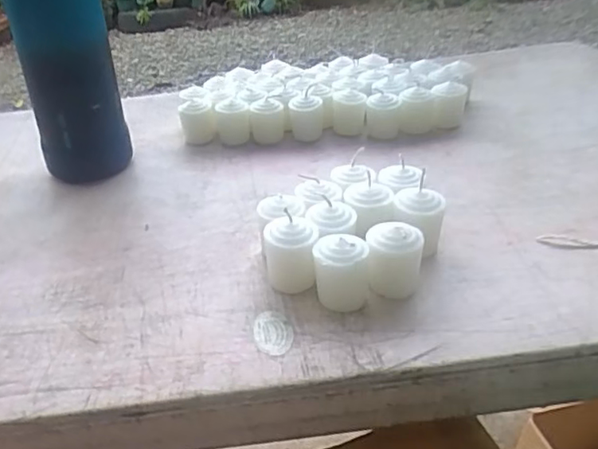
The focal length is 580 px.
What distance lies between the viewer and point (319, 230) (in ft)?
1.392

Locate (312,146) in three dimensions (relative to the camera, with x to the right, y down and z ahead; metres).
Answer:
(0.014, -0.088, 0.648)

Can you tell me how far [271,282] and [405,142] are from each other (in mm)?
280

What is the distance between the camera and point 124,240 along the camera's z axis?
490 mm

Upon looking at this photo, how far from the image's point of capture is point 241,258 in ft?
1.532

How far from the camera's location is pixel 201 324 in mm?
403

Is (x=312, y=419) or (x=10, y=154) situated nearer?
(x=312, y=419)

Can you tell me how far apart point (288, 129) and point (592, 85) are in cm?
39.8

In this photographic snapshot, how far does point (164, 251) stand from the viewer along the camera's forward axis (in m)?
0.477

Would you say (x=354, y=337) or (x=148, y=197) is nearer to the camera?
(x=354, y=337)

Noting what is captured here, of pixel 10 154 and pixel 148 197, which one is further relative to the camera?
pixel 10 154

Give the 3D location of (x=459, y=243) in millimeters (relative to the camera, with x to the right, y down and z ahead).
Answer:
(124, 14, 477)

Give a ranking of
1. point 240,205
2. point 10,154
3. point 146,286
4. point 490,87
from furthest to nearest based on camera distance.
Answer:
point 490,87
point 10,154
point 240,205
point 146,286

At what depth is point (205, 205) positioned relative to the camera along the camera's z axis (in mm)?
538

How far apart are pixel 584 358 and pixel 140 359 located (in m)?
0.280

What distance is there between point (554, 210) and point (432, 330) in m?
0.189

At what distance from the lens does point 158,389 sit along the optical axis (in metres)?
0.360

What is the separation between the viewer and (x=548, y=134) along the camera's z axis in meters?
0.644

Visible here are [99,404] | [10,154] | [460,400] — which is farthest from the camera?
[10,154]

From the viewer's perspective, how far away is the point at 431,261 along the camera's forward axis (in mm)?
457

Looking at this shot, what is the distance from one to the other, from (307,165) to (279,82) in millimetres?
144

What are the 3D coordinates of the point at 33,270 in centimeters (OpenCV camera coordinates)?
(-21.7, 3.8, 45.7)

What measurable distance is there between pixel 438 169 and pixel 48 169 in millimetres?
403
